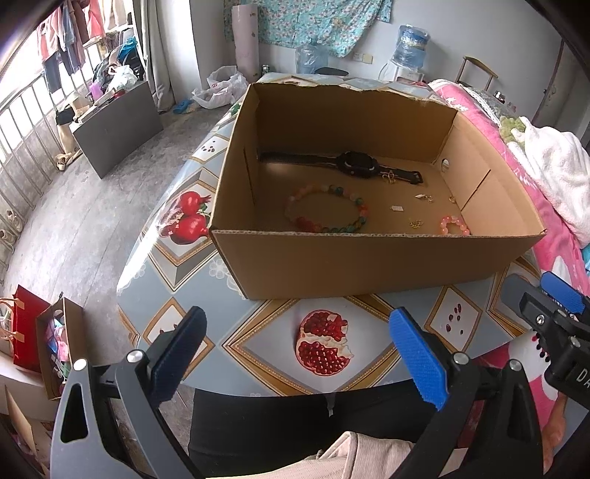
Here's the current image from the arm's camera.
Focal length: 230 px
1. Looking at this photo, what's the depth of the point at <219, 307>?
20.3 cm
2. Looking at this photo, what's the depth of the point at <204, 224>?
25.0 cm
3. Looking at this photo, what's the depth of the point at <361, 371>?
17.6 cm
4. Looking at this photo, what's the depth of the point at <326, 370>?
17.9 cm
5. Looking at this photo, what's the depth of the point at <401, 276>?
16.7 cm
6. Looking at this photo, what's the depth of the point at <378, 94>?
22.6 cm
